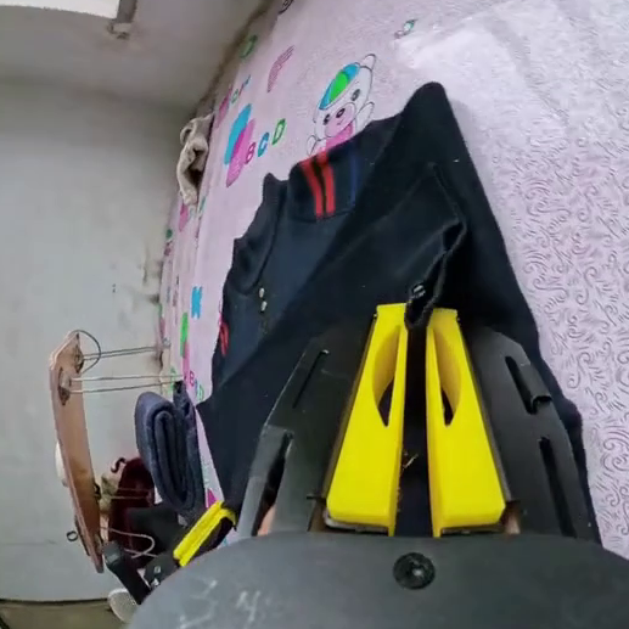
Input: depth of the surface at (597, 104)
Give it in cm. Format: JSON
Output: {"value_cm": 16.5}
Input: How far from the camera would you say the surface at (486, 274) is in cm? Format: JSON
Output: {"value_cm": 23.0}
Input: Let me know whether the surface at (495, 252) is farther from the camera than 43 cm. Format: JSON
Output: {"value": false}
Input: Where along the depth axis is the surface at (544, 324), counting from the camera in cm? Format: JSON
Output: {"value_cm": 21.0}
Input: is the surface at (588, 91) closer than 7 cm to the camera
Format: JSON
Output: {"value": false}
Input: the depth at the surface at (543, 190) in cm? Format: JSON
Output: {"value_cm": 21.1}
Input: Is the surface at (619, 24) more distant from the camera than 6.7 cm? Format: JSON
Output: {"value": true}
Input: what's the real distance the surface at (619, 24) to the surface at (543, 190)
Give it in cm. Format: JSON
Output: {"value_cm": 16.9}
